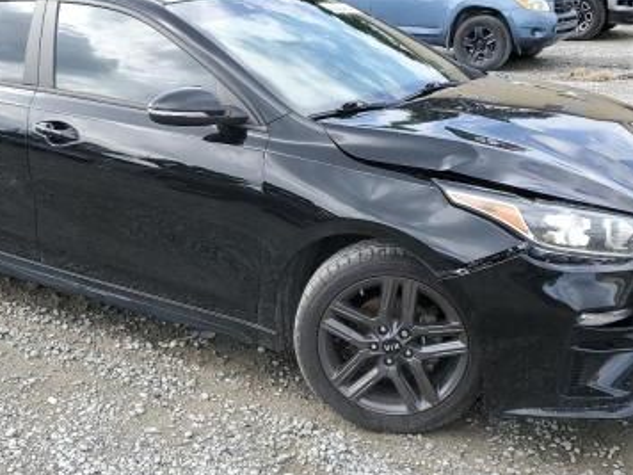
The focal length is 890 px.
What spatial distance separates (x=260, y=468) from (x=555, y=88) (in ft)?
7.77

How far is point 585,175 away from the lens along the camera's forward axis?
304 centimetres

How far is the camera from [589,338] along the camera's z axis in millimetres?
2835

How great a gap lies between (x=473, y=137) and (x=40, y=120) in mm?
1821

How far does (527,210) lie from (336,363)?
88 centimetres

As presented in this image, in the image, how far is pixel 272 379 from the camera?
3.63m

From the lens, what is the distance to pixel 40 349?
387 cm

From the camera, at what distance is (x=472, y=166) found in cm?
301

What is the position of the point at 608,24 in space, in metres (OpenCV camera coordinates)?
(4.56, -3.34, 14.09)

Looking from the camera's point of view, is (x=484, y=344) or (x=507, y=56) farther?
(x=507, y=56)

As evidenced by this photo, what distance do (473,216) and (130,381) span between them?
1573mm

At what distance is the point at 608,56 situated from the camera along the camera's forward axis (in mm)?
12549

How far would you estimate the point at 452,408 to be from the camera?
311 cm

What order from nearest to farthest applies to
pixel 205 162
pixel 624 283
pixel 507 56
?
1. pixel 624 283
2. pixel 205 162
3. pixel 507 56

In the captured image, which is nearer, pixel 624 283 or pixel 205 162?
pixel 624 283

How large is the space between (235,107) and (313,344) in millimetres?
919

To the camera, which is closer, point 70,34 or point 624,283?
point 624,283

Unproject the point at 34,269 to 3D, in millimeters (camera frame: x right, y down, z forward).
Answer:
(-1270, 144, 3972)

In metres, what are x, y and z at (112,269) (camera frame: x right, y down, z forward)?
(-0.85, 0.13, 3.69)

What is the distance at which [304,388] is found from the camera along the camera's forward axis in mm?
3555

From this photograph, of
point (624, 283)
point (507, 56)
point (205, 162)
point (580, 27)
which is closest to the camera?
point (624, 283)

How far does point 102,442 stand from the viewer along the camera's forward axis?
3.20m

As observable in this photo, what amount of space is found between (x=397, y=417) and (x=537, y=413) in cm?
49
